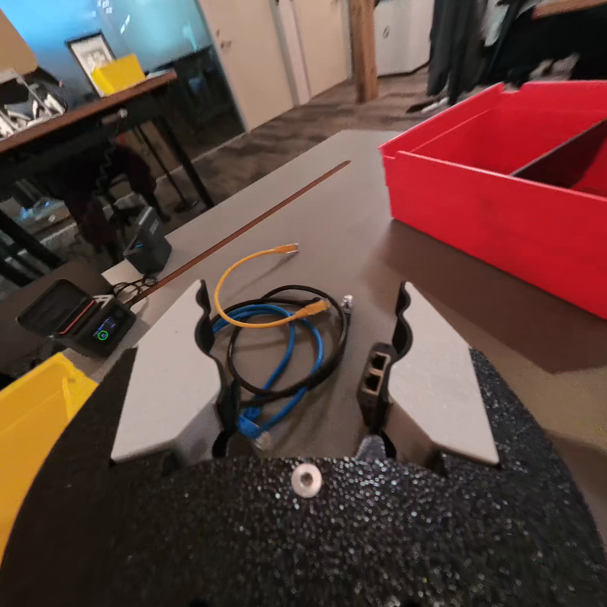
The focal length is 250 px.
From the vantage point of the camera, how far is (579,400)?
0.609 ft

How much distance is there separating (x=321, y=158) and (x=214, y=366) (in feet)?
2.165

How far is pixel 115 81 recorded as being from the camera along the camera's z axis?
4.359 ft

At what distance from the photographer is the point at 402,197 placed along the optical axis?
336mm

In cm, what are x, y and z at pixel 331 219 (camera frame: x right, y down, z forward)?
(4.8, -14.1, 43.0)

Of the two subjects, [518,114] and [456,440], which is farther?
[518,114]

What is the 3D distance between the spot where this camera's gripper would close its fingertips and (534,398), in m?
0.200

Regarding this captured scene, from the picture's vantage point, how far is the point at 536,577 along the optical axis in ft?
0.130

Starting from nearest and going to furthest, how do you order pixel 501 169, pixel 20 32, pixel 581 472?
pixel 581 472
pixel 501 169
pixel 20 32

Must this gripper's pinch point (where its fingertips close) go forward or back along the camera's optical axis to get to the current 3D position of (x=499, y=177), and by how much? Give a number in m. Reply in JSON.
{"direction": "forward", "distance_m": 0.063}

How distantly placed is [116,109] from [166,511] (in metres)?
1.757

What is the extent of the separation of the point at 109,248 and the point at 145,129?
2127 mm

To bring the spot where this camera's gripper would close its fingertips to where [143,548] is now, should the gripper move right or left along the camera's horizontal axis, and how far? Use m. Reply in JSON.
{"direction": "left", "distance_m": 0.026}

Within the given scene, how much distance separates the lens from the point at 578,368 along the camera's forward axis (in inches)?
7.83

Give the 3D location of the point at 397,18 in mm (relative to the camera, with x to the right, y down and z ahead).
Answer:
(1158, -3520, 3145)

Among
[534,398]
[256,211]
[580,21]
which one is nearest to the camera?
[534,398]

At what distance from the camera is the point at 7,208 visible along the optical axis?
2.883 metres

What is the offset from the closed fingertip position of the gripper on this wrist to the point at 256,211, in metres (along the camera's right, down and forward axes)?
(-0.097, -0.173, 0.370)

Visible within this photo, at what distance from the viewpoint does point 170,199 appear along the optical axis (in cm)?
267.8

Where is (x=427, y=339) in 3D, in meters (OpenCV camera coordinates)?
(0.044, 0.013, 0.090)

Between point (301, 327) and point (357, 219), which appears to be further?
point (357, 219)

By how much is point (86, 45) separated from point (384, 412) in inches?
106.14

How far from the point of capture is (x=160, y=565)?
1.56 inches

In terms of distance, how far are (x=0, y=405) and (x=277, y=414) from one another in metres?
0.217

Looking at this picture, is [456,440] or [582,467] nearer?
[456,440]

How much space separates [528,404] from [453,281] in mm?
136

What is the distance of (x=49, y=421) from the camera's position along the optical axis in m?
0.225
